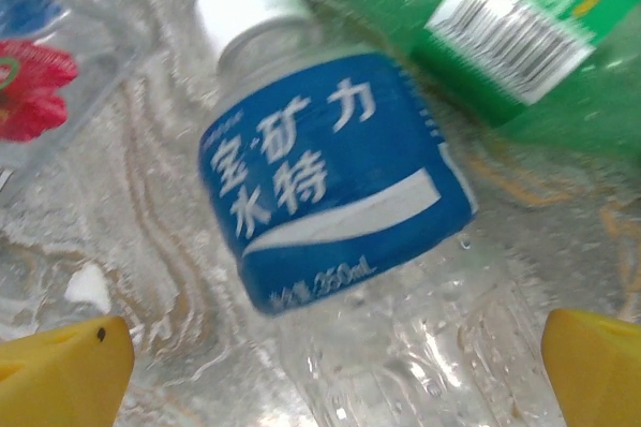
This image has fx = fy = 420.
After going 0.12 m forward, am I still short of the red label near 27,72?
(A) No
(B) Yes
A
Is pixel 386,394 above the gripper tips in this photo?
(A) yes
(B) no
B
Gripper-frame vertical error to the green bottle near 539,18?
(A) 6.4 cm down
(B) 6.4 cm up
B
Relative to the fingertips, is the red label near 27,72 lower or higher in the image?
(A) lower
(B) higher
B
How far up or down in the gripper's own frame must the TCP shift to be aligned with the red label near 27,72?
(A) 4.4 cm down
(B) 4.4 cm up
B
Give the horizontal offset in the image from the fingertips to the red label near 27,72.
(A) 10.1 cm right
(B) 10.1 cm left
B
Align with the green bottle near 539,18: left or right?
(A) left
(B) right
B
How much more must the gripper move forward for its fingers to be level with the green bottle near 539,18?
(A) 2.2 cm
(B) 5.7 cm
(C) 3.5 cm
A
